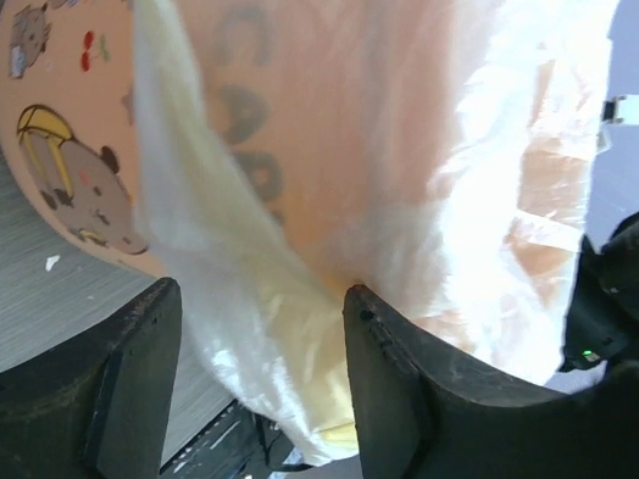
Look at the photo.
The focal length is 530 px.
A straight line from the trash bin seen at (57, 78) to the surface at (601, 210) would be 63.9 cm long.
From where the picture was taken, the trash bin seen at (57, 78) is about 19.7 cm away.
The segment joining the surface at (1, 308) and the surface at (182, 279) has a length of 18.2 cm.
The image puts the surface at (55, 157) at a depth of 21.2 cm.
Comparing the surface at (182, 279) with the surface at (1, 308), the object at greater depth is the surface at (1, 308).
